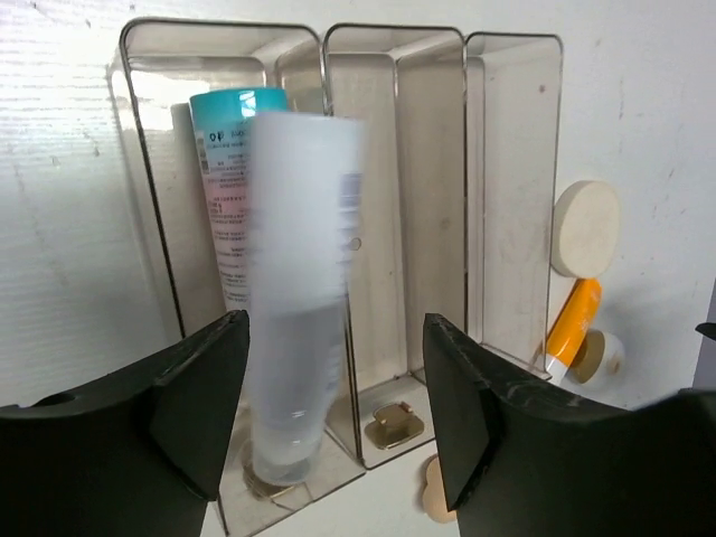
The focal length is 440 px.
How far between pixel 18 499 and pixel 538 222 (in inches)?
11.57

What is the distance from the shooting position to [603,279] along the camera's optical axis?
0.443 meters

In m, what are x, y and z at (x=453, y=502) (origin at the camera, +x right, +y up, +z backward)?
(0.024, -0.054, -0.102)

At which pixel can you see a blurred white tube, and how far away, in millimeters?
(297, 281), 184 millimeters

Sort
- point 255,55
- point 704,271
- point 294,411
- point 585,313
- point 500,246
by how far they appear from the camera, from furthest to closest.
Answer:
point 704,271 → point 585,313 → point 500,246 → point 255,55 → point 294,411

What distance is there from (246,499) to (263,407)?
67 mm

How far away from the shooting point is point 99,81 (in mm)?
195

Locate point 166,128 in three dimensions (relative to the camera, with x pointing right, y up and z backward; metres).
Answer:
(-0.089, 0.071, -0.213)

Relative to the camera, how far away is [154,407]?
0.080 metres

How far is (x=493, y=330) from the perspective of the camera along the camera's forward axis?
1.161 ft

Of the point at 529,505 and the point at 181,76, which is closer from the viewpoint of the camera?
the point at 529,505

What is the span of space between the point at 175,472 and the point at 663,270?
579 millimetres

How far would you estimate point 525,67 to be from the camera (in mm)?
274

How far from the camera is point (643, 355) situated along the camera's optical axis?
53.1 centimetres

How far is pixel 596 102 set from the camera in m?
0.374

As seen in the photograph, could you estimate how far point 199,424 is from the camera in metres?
0.104

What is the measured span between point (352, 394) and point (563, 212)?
258 millimetres

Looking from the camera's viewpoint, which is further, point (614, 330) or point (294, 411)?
point (614, 330)
